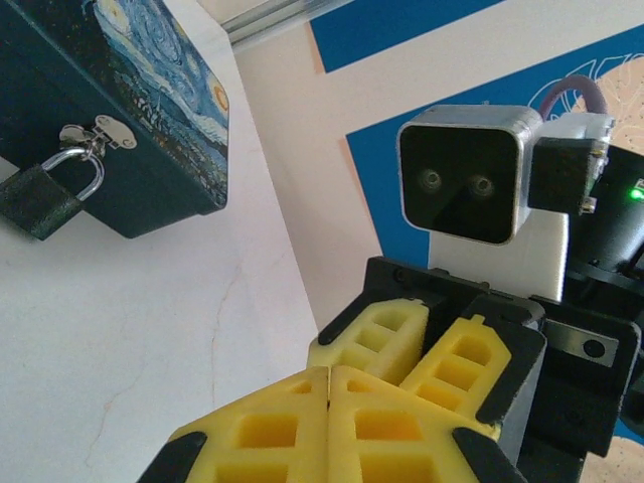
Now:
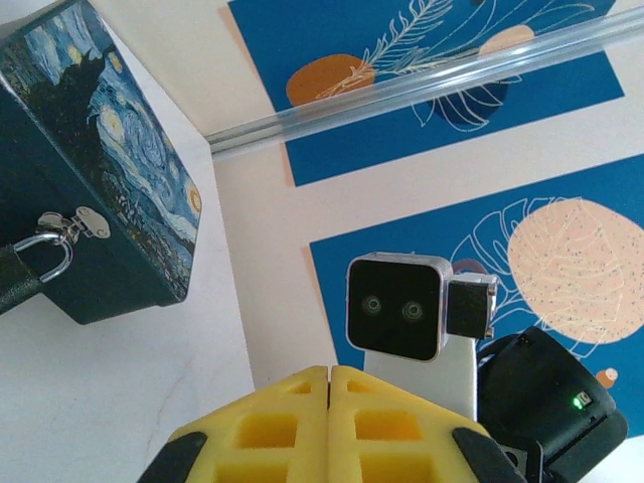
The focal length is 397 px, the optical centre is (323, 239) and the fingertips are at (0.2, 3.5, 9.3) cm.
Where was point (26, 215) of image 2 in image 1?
[46, 131]
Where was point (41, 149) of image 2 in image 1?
[37, 47]
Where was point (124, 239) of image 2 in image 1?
[152, 148]
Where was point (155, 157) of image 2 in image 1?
[169, 50]
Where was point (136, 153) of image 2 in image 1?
[147, 47]
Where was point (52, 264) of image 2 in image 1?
[86, 181]
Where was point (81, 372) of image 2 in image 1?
[138, 283]
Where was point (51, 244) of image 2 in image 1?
[79, 159]
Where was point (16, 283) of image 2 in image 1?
[54, 203]
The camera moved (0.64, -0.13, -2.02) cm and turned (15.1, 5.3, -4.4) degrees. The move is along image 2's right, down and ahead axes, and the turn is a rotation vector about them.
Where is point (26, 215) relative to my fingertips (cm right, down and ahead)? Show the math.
Same point in image 1: (46, 131)
Lens distortion: small
With the camera's turn undone = (46, 131) rotated by (-15.1, -5.3, 4.4) degrees = (7, 212)
Shift in x = 7 - 26 = -19 px
Pixels from centre = 7 - 323 = -316 px
Depth = (focal length * move right - pixels from centre * move ahead) / shift = (397 * 0.64 - (-316) * (-2.02)) / (-19) = (254.08 - 638.32) / (-19) = -384.24 / (-19) = 20.2 cm
Right of the camera ~ -15.3 cm
Down from the camera ~ -1.2 cm
From the fingertips = (right, down, depth) - fingertips = (-15.3, -1.2, 20.2) - (0.2, 3.5, 9.3) = (-15.5, -4.7, 10.9) cm
Between the fingers? no
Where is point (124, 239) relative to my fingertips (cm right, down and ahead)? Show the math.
Same point in image 1: (152, 148)
Lens distortion: small
With the camera's turn undone = (152, 148) rotated by (-15.1, -5.3, 4.4) degrees = (116, 238)
Shift in x = 116 - 124 = -8 px, too small to triangulate
Depth by eye ~ 22.6 cm
Right of the camera = (x - centre x) * depth / focal length = (124 - 323) * 22.6 / 397 = -11.3 cm
Down from the camera = (y - centre y) * depth / focal length = (239 - 239) * 22.6 / 397 = 0.0 cm
From the fingertips = (right, down, depth) - fingertips = (-11.3, 0.0, 22.6) - (0.2, 3.5, 9.3) = (-11.5, -3.5, 13.3) cm
Between the fingers? no
